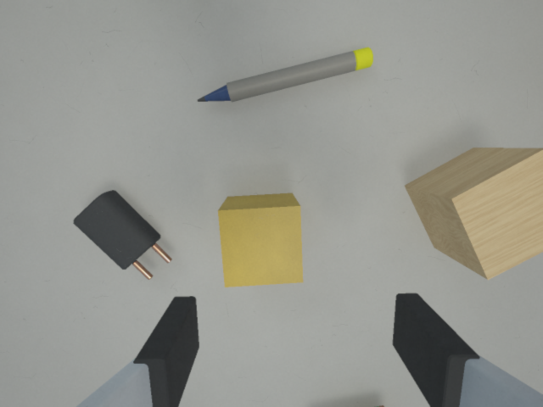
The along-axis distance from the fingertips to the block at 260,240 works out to 5 cm.
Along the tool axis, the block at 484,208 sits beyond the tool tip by 4 cm.
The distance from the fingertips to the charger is 13 cm.
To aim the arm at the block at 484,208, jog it 11 cm to the right and 4 cm up.
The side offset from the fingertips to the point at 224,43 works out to 4 cm to the left.
